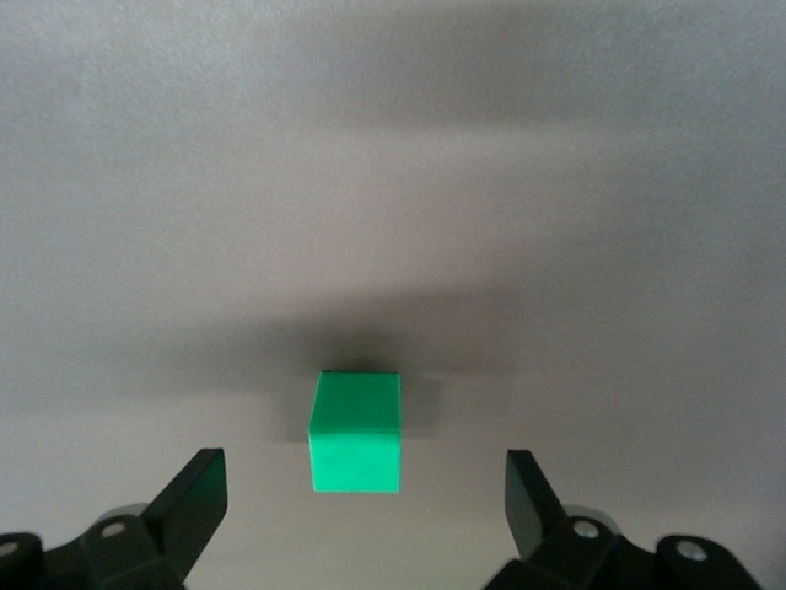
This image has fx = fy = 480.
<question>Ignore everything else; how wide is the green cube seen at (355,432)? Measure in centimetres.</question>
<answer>3.3 cm</answer>
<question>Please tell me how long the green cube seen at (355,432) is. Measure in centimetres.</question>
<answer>4.7 cm</answer>
